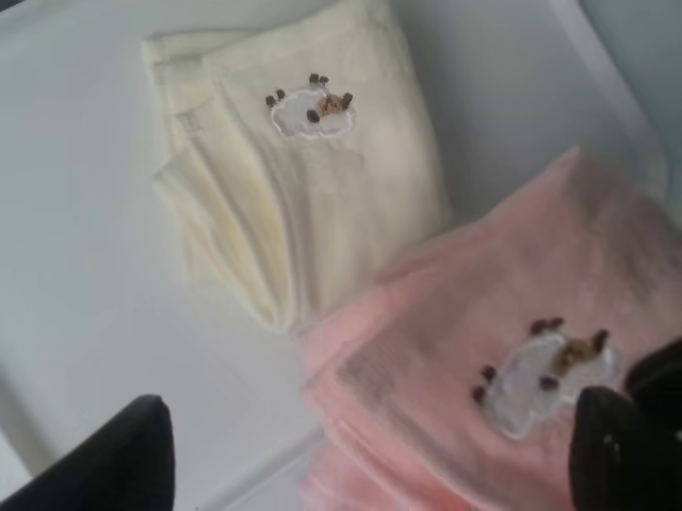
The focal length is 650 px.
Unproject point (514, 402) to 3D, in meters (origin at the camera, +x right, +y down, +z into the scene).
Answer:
(0.072, 0.062, 0.270)

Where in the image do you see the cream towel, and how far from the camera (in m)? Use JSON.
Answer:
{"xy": [298, 180], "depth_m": 0.317}

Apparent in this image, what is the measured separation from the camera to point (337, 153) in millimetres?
322

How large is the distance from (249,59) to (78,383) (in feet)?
0.60

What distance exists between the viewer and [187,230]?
1.103 ft

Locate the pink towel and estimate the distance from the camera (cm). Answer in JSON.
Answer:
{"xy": [500, 350], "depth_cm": 27.3}

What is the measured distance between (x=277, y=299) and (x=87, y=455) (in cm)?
23.2

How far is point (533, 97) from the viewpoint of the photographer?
38.0cm

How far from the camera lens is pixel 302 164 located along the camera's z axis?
319mm

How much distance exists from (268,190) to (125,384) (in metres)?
0.12

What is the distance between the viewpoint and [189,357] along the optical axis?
0.33m

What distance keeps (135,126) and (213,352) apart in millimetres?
124

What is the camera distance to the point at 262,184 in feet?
1.05

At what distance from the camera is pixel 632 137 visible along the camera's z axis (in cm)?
38.9

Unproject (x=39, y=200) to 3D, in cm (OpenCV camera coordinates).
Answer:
(-15.0, -2.7, 32.7)

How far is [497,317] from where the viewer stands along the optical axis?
0.903 feet
